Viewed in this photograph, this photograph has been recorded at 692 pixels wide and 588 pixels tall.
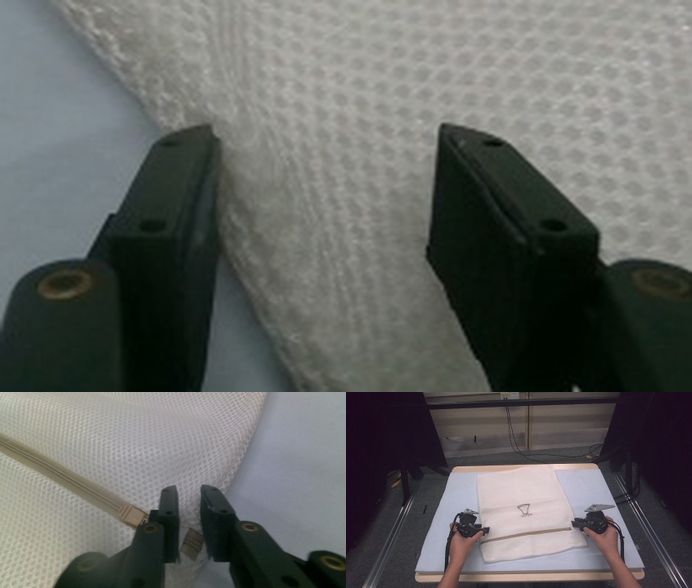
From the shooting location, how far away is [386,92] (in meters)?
0.126

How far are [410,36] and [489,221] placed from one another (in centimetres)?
6.5

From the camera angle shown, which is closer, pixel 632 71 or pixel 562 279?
pixel 562 279

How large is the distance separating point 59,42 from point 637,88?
12.9cm

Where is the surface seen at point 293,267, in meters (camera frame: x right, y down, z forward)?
(-0.009, 0.012, 0.106)

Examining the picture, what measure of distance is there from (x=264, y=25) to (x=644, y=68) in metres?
0.091

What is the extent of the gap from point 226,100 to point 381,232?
0.036 metres

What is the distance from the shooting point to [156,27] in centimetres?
11.7

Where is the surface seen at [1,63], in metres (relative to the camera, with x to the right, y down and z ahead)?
(-0.073, -0.028, 0.124)

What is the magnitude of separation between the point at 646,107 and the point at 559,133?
3.6 centimetres

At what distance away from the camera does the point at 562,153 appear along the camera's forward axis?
0.129 m

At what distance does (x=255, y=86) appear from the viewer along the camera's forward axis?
117 mm

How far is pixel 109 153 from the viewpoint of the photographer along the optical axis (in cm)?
11.4

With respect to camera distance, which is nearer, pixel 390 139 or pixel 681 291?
pixel 681 291

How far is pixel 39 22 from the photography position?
118 millimetres

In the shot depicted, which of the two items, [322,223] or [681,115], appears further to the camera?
[681,115]

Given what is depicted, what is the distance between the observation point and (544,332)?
0.077 metres

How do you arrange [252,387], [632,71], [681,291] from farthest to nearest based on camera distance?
[632,71] > [252,387] > [681,291]

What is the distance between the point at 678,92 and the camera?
0.518 ft

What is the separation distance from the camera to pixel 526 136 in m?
0.129

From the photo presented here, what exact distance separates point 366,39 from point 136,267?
7.8 centimetres

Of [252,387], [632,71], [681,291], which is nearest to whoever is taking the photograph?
[681,291]

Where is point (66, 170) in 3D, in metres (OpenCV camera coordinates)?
(-0.057, -0.005, 0.123)
